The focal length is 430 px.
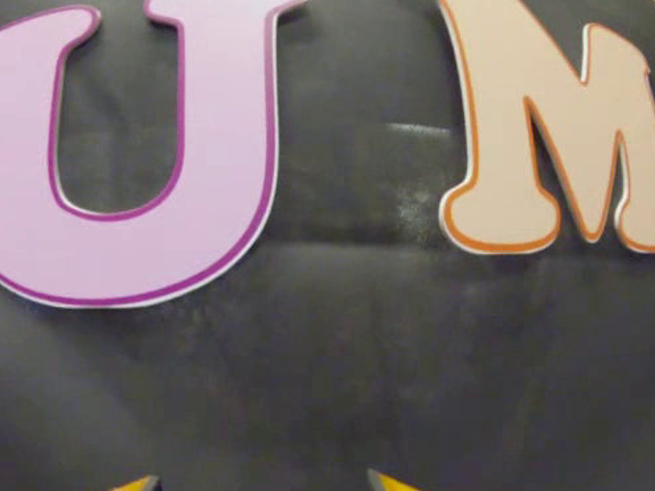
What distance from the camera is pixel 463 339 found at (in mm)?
289

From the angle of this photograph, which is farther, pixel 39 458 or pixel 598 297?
pixel 598 297

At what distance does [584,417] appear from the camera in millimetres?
303

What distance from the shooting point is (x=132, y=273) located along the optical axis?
0.260 m

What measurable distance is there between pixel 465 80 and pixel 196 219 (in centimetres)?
22.9

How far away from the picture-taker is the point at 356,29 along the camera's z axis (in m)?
0.292

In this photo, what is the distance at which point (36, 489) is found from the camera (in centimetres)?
23.4

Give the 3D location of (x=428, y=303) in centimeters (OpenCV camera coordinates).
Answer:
(6.9, 4.3, 28.6)

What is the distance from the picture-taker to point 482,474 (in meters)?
0.286

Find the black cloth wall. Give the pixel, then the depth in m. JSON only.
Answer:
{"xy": [283, 396], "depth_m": 0.269}

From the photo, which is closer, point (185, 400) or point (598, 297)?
point (185, 400)

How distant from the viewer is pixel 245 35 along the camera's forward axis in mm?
277

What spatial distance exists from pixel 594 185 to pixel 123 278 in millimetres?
370

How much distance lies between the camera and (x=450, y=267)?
0.951ft

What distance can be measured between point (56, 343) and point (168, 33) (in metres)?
0.272

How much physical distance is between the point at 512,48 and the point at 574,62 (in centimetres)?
7.7

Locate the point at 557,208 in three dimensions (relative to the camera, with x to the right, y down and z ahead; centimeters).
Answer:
(17.9, -4.0, 30.5)
